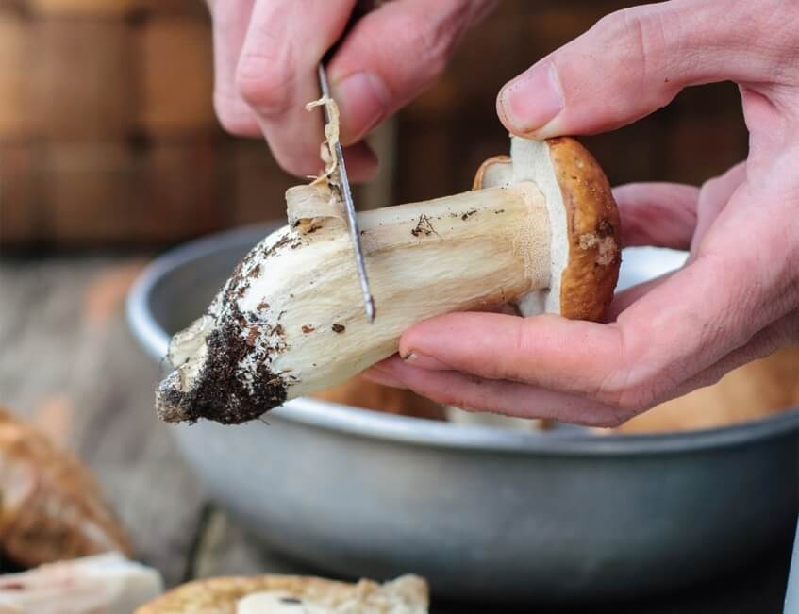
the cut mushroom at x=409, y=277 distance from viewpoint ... 42.4 centimetres
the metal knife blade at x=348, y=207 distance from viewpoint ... 39.1 centimetres
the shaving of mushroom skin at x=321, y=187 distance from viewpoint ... 41.1 centimetres
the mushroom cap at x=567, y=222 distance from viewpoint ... 41.8 centimetres
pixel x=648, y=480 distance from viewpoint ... 49.0 centimetres
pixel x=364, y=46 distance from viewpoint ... 48.6 centimetres
